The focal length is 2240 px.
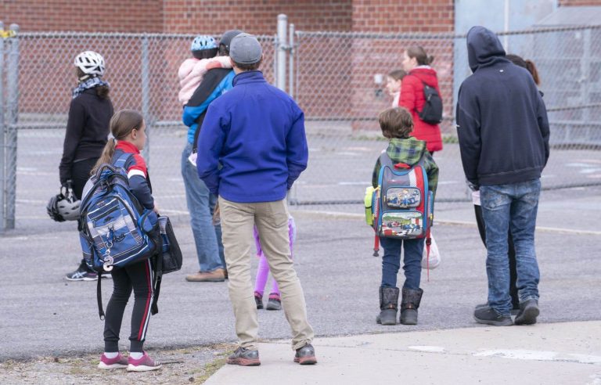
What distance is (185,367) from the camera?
12719mm

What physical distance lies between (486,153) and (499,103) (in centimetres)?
35

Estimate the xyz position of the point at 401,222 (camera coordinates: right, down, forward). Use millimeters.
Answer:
(644, 193, 14359)

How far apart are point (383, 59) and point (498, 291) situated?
98.2 ft

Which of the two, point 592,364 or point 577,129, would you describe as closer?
point 592,364

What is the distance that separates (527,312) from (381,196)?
1.19 meters

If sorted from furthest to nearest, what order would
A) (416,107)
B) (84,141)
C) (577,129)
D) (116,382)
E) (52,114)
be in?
(52,114) → (577,129) → (416,107) → (84,141) → (116,382)

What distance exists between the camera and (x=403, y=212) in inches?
566

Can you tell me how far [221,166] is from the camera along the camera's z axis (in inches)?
490

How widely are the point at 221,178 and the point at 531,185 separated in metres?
2.76

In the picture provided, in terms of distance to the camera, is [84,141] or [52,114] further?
[52,114]

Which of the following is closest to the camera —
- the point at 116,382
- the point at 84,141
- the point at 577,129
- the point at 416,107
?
the point at 116,382

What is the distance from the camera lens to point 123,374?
1247cm

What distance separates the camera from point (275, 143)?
40.1 feet

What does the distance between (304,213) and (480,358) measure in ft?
43.4

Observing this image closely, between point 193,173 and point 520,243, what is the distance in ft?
12.4

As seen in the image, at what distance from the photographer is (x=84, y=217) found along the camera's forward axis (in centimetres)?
1241

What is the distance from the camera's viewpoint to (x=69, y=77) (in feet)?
183

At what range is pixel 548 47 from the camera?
40187 mm

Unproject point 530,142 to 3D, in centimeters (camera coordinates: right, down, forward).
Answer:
(146, -32, 1424)

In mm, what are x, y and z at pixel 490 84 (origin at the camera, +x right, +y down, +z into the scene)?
(1198, -684, 14164)

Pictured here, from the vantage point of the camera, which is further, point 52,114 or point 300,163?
point 52,114

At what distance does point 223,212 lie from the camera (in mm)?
12398
